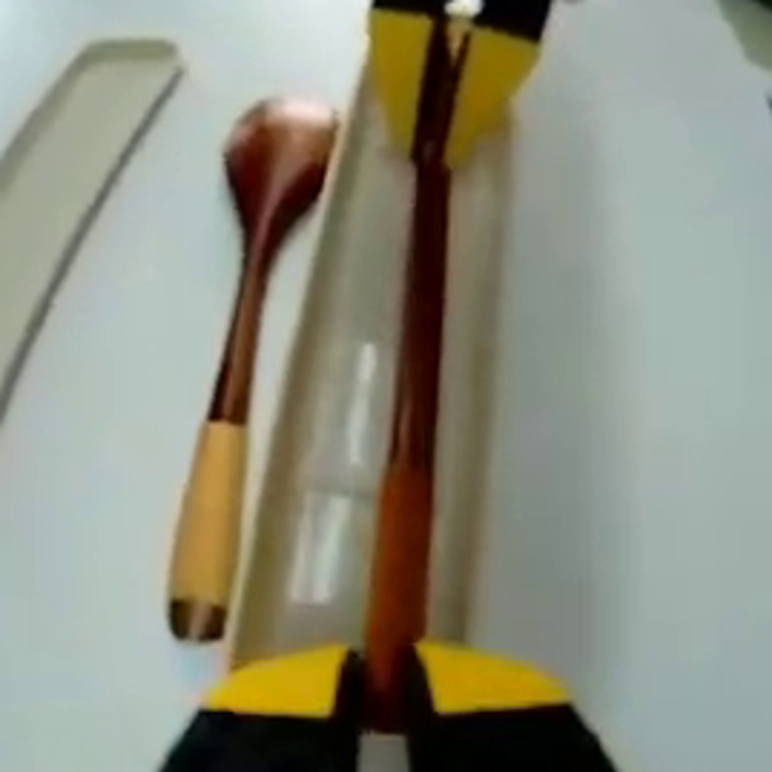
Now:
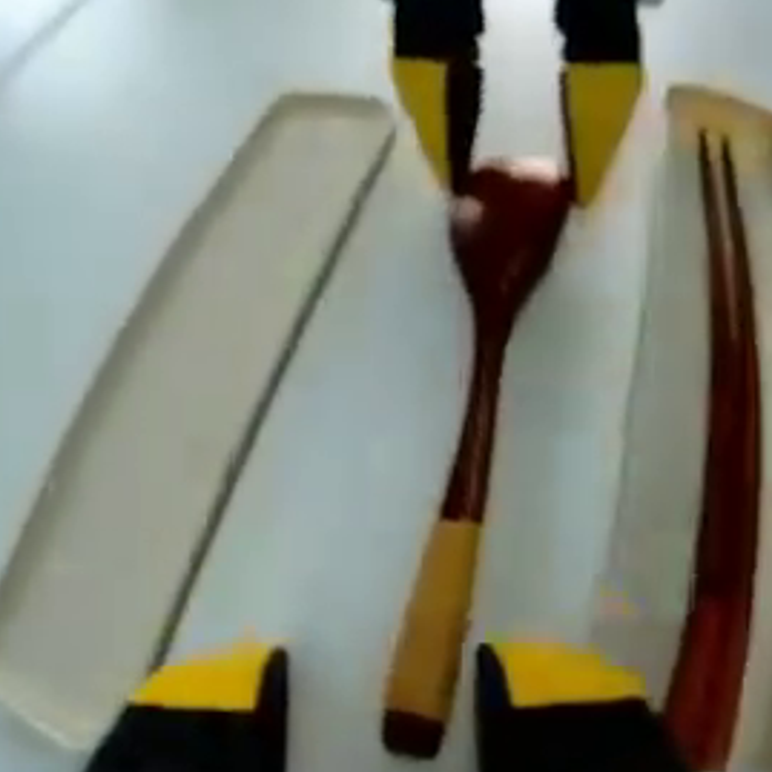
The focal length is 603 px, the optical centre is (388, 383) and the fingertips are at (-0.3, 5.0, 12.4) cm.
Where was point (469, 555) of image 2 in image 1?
[237, 456]
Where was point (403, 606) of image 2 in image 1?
[180, 501]
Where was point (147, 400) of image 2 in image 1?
out of view
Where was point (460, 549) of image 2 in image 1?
[228, 450]
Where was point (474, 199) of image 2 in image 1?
[247, 128]
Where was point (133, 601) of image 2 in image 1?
out of view
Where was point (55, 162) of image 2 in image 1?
out of view
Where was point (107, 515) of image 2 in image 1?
out of view
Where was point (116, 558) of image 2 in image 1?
out of view
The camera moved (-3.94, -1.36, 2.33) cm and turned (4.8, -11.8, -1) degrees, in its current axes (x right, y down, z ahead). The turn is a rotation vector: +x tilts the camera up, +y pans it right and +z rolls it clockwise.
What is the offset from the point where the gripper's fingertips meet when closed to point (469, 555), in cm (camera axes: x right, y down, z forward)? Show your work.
In image 1: (237, 456)
Lens distortion: too large to triangulate
Depth: about 13.3 cm
Right of the camera = (x - centre x) * depth / focal length = (469 - 388) * 13.3 / 603 = 1.8 cm
Down from the camera = (y - centre y) * depth / focal length = (555 - 383) * 13.3 / 603 = 3.8 cm
Offset = (right, down, depth) - fingertips = (1.8, 3.8, 13.3) - (-0.3, 5.0, 12.4) = (2.1, -1.2, 0.9) cm
Is that point where the fingertips would close? maybe
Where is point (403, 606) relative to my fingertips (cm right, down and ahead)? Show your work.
In image 1: (180, 501)
Lens distortion: too large to triangulate
Depth: about 13.5 cm
Right of the camera: about 0.3 cm
Down from the camera: about 5.3 cm
Offset = (right, down, depth) - fingertips = (0.3, 5.3, 13.5) - (-0.3, 5.0, 12.4) = (0.6, 0.3, 1.1) cm
Is that point where the fingertips would close? maybe
